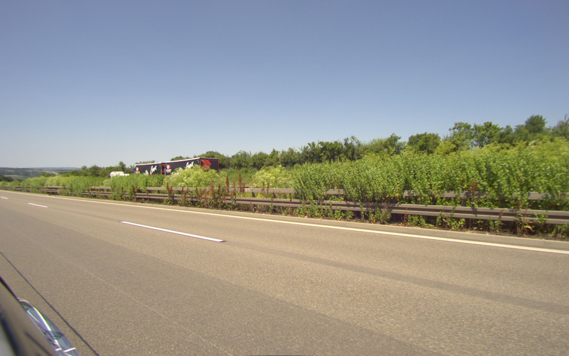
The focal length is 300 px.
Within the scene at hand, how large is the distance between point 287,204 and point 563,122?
97.1ft

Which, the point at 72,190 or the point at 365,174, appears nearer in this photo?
the point at 365,174

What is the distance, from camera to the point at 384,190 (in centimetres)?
951

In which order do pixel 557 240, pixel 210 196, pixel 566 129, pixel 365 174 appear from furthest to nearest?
1. pixel 566 129
2. pixel 210 196
3. pixel 365 174
4. pixel 557 240

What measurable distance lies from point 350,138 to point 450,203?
31.5 meters

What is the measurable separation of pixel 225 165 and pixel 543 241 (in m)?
28.7

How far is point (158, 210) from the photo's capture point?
1651 centimetres

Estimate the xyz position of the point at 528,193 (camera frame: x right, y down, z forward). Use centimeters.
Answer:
(603, 38, 718)

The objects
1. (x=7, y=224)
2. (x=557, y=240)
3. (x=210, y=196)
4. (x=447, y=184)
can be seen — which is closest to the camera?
(x=557, y=240)

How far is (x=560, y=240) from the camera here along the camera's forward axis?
257 inches

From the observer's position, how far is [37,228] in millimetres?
9988

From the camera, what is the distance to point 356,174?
10486mm

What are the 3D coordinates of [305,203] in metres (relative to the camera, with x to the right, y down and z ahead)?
(0.97, 0.95, 11.13)

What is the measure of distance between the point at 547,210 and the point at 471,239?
1828 mm

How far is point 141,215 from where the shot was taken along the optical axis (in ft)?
46.3

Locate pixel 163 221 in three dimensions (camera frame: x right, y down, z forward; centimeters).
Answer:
(-462, 171, 1172)

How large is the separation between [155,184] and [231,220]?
11690mm

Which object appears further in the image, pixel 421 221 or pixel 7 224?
pixel 7 224

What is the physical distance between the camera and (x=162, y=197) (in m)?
18.9

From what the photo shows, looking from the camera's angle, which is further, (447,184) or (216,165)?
(216,165)

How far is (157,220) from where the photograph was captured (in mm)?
11927

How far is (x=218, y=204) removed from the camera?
51.2 feet

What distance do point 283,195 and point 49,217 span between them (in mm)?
10650
